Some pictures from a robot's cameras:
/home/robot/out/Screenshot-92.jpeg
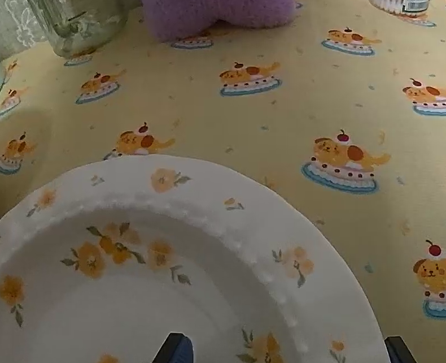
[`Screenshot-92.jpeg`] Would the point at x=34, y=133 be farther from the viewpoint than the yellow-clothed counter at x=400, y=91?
Yes
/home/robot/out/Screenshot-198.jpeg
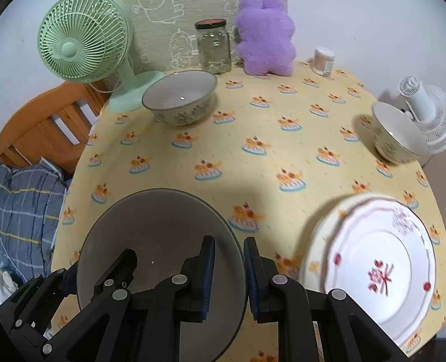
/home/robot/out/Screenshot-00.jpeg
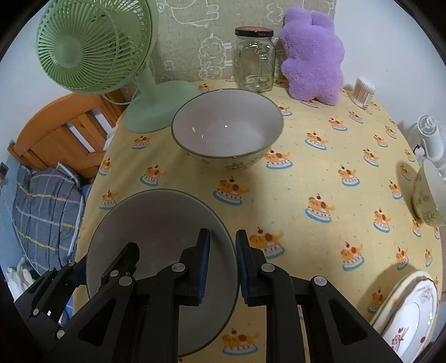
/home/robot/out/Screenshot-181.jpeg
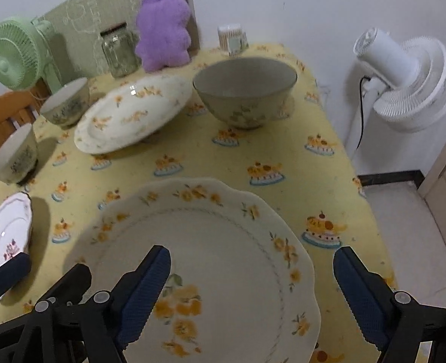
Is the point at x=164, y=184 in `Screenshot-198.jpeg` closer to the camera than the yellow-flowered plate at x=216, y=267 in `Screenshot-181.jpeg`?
No
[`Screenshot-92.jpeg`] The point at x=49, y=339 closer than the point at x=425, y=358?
No
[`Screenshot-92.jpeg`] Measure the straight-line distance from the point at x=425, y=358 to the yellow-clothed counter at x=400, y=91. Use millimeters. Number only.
154
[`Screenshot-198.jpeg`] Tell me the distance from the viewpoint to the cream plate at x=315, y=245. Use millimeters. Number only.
163
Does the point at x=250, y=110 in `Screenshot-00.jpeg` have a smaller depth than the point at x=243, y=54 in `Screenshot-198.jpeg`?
Yes
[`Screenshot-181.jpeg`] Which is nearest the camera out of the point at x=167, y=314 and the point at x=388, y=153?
point at x=167, y=314
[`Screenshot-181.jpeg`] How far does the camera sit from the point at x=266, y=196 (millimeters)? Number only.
227
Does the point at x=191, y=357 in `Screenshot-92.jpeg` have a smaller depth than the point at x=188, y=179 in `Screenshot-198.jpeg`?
Yes
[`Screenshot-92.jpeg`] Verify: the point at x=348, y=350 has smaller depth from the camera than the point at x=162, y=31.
Yes
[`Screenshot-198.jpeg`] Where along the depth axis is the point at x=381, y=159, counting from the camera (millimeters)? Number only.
256
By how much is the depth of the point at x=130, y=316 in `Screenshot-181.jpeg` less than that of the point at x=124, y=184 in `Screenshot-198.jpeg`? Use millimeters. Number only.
204
